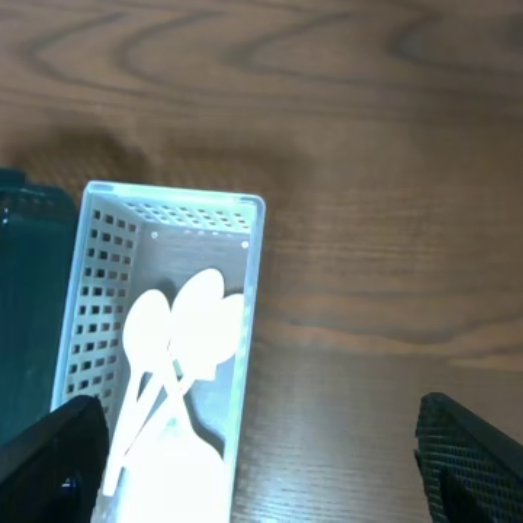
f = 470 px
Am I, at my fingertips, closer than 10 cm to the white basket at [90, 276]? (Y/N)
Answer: N.
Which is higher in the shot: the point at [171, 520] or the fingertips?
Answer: The fingertips.
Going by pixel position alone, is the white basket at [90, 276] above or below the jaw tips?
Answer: Above.
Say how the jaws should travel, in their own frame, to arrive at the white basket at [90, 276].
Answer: 11.5 cm to the left, 7.7 cm down and 22.4 cm forward.
